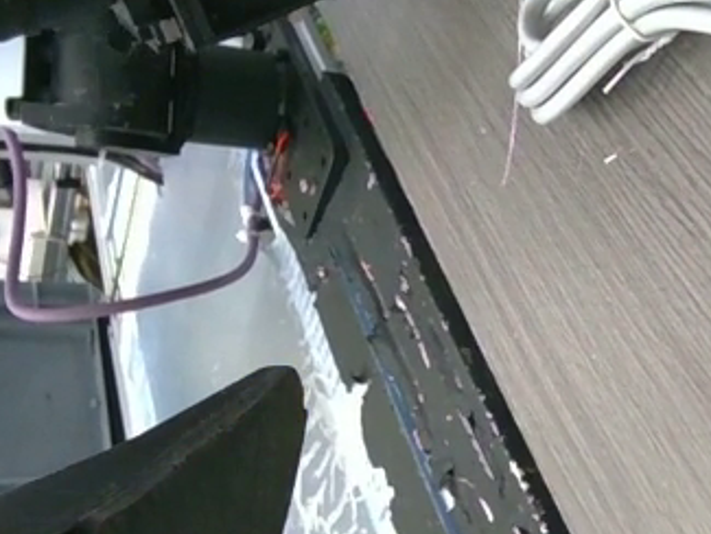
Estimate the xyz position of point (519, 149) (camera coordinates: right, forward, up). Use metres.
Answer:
(0.068, 0.387, 0.048)

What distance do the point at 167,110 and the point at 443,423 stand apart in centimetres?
25.5

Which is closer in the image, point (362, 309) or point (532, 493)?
point (532, 493)

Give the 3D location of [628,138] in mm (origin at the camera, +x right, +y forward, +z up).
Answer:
(96, 321, 45)

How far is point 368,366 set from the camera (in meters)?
0.51

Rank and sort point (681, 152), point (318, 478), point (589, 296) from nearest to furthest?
point (681, 152) < point (589, 296) < point (318, 478)

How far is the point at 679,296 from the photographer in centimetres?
29.4

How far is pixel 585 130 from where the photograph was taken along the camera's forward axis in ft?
1.13

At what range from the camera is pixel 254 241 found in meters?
0.68

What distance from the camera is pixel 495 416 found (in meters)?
0.40

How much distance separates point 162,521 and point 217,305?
0.68 meters

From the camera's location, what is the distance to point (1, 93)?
0.55 metres

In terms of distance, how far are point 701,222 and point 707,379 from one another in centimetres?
5.0

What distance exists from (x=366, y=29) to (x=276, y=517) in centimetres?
43.0

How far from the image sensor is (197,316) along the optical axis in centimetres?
82.2

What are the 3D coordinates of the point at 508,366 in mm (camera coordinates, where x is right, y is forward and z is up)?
(64, 389, -41)

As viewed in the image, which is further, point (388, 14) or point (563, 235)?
point (388, 14)

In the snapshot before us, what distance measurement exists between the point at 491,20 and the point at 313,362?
0.25m

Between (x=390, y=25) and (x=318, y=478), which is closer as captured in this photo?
(x=390, y=25)

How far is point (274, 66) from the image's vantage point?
61.3 centimetres

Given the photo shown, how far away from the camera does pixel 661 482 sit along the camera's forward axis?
0.981 ft

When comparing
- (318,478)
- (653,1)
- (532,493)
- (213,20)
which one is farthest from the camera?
(318,478)

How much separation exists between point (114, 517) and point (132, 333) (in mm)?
990
